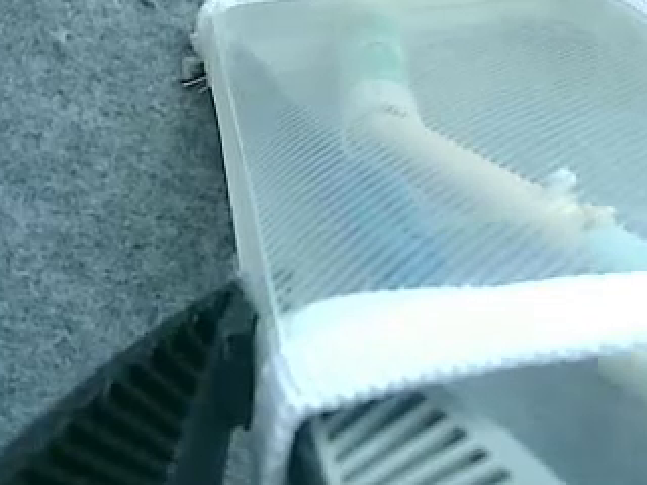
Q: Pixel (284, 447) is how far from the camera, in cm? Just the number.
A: 10.7
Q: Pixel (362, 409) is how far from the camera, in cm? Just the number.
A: 10.3
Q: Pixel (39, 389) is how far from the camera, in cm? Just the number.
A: 26.1
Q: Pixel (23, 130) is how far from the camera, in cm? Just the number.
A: 26.4
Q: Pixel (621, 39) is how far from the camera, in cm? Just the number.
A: 25.8
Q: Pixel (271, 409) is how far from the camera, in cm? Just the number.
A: 10.6
